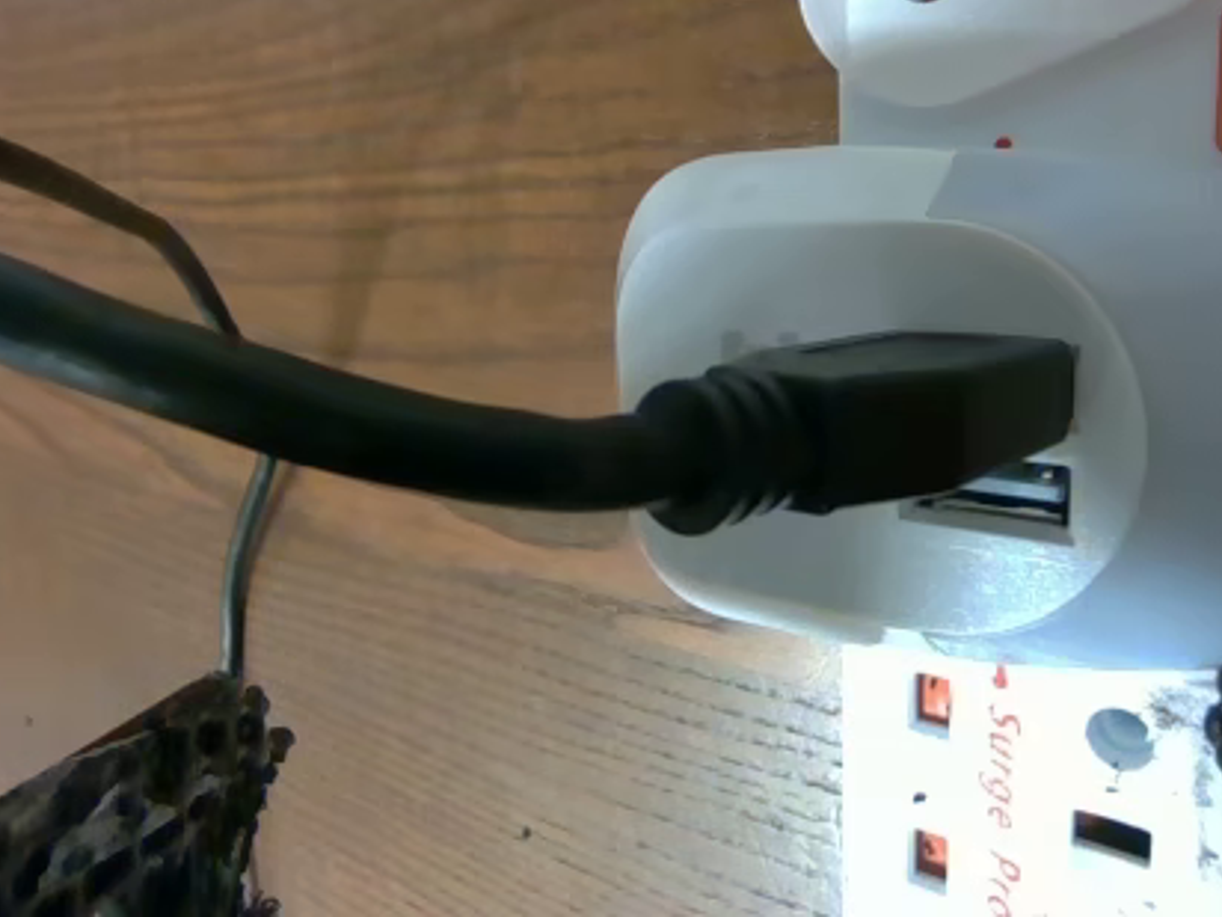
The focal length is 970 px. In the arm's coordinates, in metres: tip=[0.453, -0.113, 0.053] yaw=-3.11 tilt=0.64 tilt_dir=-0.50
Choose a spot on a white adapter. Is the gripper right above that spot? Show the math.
White adapter: pixel (1104, 559)
Going straight down, the gripper lands at: (931, 564)
Gap right in the image ≈ 0.036 m
Gap up in the image ≈ 0.023 m
Image right, in the arm's axes = (cos(yaw), sin(yaw)) = (cos(-3.11), sin(-3.11)) = (-1.000, -0.032)
Image up, in the arm's axes = (-sin(yaw), cos(yaw)) = (0.032, -1.000)
Move = gap right · image right + gap up · image up = 0.036 · (-1.000, -0.032) + 0.023 · (0.032, -1.000) = (-0.035, -0.024) m
New position = tip + move = (0.453, -0.113) + (-0.035, -0.024) = (0.418, -0.137) m
Distance to move = √((-0.035)² + (-0.024)²) = 0.042 m
Lined up (within 0.02 m)? 0.042 ≥ 0.02, so no
